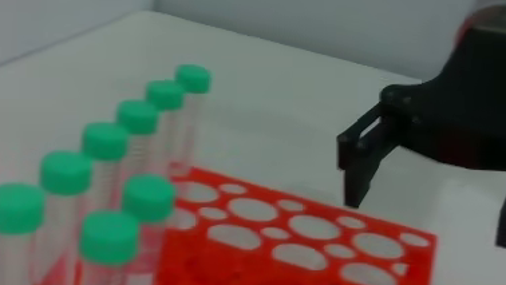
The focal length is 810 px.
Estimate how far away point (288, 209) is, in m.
0.478
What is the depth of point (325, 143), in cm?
69.8
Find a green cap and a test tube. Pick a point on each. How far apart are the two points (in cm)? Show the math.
Green cap: pixel (109, 233), depth ≈ 28.6 cm
Test tube: pixel (16, 204), depth ≈ 29.5 cm
Difference across the image ≈ 3.6 cm
Depth difference = 29.5 - 28.6 = 0.9 cm
Distance = √(difference across the image² + depth difference²) = √(3.6² + 0.9²) = 3.7 cm
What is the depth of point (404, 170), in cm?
67.7
